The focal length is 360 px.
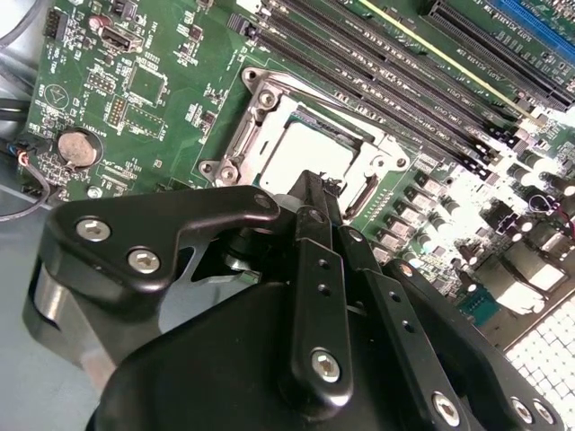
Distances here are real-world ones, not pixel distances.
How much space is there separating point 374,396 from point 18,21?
23.2 cm

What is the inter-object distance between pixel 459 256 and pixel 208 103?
0.18 metres

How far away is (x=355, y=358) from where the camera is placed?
0.08 metres

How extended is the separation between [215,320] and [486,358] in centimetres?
6.8

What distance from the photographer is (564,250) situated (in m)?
0.21

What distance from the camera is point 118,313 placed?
0.07m

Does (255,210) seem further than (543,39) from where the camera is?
No

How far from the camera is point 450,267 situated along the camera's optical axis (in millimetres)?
234

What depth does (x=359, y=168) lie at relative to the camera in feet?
0.64

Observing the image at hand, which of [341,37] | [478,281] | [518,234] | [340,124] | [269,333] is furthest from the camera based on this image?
[478,281]

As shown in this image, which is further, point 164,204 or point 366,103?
point 366,103

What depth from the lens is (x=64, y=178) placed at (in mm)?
205

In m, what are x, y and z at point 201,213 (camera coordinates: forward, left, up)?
(0.094, 0.022, 0.000)

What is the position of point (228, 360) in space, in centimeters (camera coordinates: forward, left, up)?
(6.6, 1.1, -2.7)

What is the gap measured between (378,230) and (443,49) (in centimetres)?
10.5

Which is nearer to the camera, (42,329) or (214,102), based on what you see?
(42,329)

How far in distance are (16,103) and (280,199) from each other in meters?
0.17

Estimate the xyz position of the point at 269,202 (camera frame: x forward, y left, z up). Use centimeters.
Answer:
(11.9, 0.5, 0.4)

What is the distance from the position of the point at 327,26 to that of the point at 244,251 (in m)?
0.12

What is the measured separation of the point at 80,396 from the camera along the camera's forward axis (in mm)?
136

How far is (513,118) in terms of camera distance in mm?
173

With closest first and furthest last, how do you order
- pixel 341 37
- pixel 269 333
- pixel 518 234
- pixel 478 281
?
pixel 269 333
pixel 341 37
pixel 518 234
pixel 478 281

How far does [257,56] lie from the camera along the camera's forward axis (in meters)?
0.17
